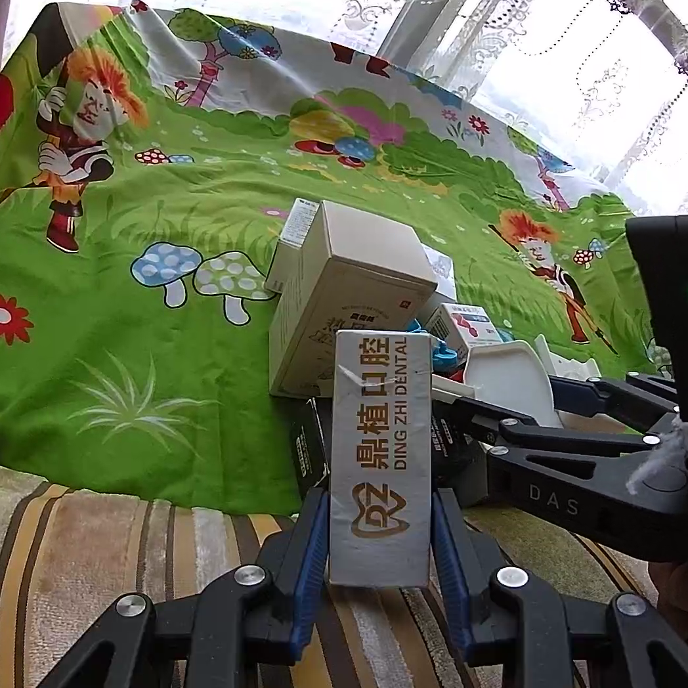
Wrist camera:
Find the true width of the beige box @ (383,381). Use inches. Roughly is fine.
About 1in across.
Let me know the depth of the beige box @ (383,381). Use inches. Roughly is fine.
5in or so.
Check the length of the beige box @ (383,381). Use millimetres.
Roughly 77mm.
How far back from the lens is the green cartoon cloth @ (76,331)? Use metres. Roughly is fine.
Approximately 0.17m.
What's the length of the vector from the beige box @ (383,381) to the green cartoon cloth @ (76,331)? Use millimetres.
Looks like 170mm.
